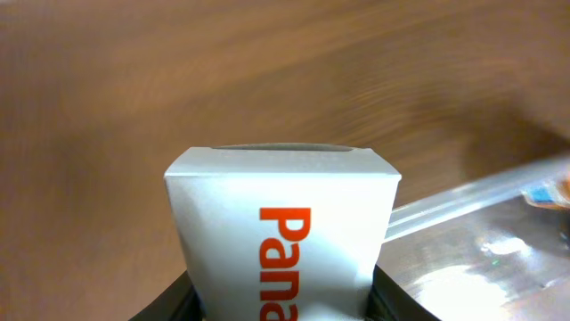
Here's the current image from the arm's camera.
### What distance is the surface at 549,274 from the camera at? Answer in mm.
272 millimetres

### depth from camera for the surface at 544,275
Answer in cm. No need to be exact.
27 centimetres

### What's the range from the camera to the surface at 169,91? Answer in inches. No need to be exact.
11 inches

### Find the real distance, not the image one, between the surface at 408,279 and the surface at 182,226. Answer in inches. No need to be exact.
10 inches

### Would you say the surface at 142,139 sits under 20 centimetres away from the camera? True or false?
False

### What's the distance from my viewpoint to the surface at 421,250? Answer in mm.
269 millimetres

